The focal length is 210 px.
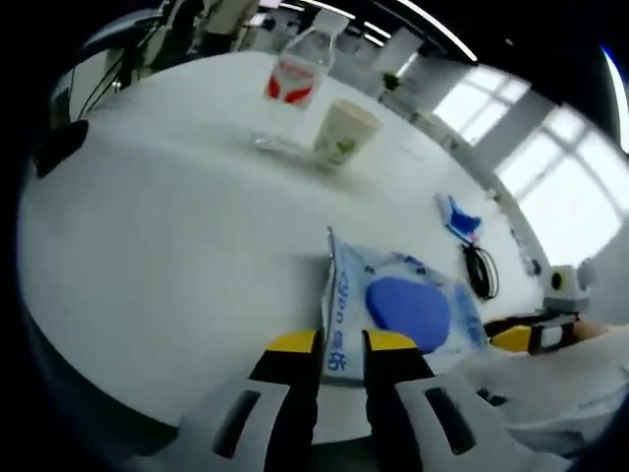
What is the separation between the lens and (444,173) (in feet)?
2.093

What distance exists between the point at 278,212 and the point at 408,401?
0.168m

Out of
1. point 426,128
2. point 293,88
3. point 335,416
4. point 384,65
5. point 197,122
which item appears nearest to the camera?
point 335,416

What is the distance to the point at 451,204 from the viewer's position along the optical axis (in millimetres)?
369

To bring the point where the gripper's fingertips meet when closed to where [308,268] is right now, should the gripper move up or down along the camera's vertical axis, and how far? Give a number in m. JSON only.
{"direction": "up", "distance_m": 0.029}

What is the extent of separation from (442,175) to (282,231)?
618 mm

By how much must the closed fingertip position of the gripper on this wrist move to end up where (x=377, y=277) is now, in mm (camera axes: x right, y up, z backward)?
(41, 18, -59)

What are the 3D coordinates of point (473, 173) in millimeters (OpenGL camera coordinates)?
(1990, 987, -2422)

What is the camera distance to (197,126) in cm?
18.6

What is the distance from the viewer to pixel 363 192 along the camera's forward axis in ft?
0.883

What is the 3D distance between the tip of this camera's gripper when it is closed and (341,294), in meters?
0.024

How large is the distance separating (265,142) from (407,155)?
15.93 inches

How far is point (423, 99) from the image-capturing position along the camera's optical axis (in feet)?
12.121

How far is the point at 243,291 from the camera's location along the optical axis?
0.127m

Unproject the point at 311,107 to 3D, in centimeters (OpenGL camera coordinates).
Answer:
(-5.1, 28.4, -37.4)

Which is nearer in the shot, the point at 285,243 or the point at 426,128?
the point at 285,243

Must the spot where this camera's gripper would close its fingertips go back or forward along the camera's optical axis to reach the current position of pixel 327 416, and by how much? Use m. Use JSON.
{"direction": "back", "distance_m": 0.022}

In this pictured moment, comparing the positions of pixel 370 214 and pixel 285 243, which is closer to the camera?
pixel 285 243

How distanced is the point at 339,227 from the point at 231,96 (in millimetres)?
302

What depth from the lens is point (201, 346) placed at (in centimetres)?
9.3

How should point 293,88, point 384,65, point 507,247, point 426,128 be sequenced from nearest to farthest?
point 293,88, point 507,247, point 426,128, point 384,65

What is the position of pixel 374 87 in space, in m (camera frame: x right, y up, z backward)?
(0.264, 1.028, -1.090)

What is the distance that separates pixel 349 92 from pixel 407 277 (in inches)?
31.67

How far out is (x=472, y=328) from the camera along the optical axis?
19.6cm

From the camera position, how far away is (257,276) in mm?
138

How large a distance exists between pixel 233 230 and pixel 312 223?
73 mm

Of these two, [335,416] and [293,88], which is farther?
[293,88]
